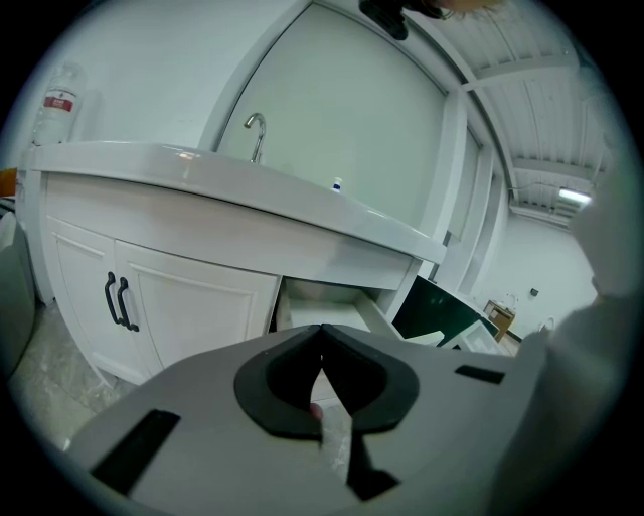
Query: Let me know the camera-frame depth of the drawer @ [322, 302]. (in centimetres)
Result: 39.9
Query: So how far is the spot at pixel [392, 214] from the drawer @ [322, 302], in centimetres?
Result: 89.5
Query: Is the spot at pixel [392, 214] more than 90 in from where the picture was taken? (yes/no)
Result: No.
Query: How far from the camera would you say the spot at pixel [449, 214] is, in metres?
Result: 1.014
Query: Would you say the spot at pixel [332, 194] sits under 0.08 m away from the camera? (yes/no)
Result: No.
